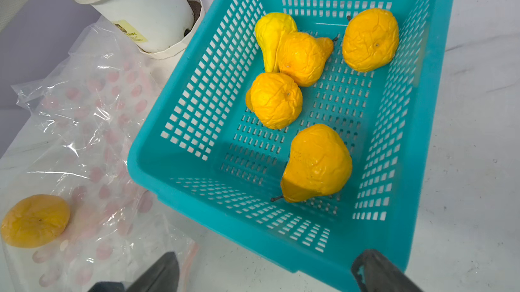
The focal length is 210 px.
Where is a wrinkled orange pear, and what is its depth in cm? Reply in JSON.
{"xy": [34, 220], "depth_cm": 31.4}
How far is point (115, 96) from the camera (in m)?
0.441
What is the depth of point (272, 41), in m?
0.314
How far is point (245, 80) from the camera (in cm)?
35.1
